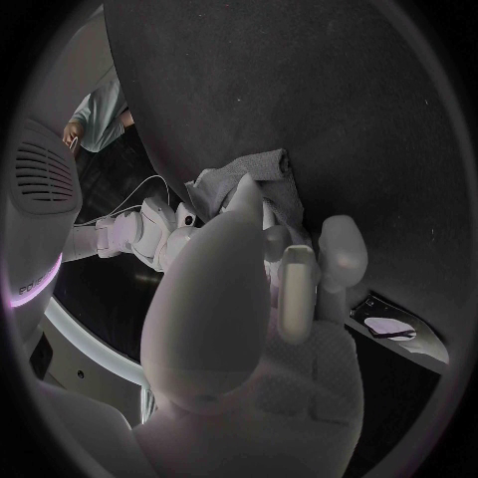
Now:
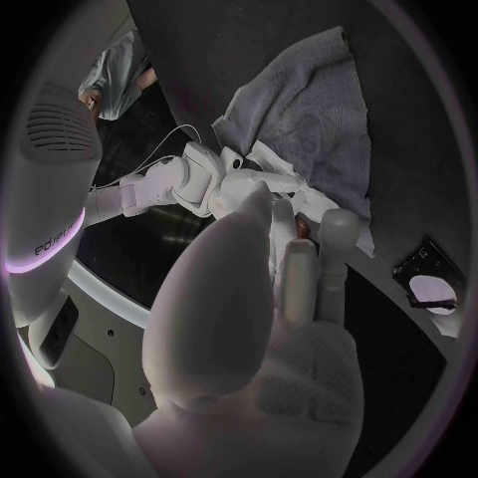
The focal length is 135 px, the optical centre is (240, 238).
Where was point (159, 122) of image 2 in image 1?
[138, 161]
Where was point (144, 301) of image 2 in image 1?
[115, 342]
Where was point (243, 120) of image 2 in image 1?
[210, 191]
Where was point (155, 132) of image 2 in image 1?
[134, 171]
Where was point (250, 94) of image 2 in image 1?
[214, 176]
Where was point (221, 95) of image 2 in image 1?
[192, 166]
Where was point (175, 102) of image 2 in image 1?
[153, 154]
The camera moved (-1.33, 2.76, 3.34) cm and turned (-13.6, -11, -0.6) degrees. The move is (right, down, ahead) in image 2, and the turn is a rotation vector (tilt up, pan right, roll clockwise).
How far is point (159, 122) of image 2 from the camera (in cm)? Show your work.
Same point in image 1: (138, 161)
Lens distortion: too large to triangulate
Estimated depth ≈ 79.8 cm
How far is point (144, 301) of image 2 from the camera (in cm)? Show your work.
Same point in image 1: (115, 342)
Lens distortion: too large to triangulate
Estimated depth ≈ 120.9 cm
